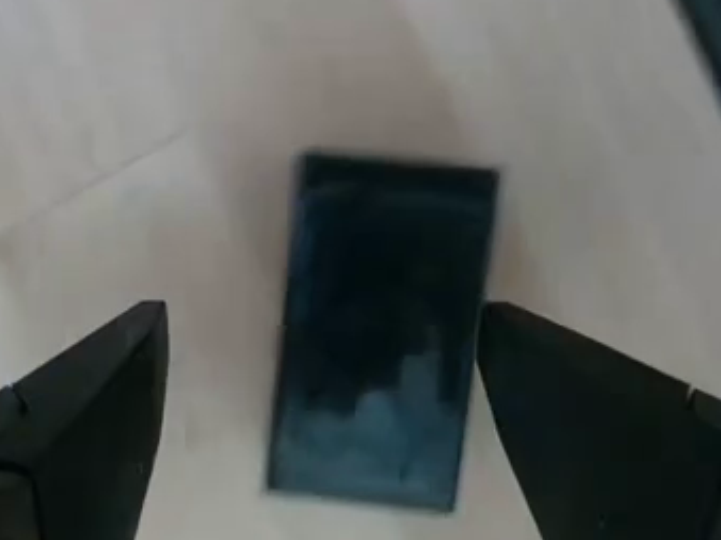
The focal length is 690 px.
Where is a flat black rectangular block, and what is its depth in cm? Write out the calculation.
Pixel: (381, 326)
Opposite edges: (363, 499), (399, 163)
Size in pixels = sqrt((399 - 363)^2 + (499 - 163)^2) = 338 px
True size: about 5.9 cm
Distance from the camera = focal length * true size / size in pixels = 690 * 5.9 / 338 = 12.0 cm
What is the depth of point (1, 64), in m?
0.128
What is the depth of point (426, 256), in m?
0.116
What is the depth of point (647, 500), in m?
0.067
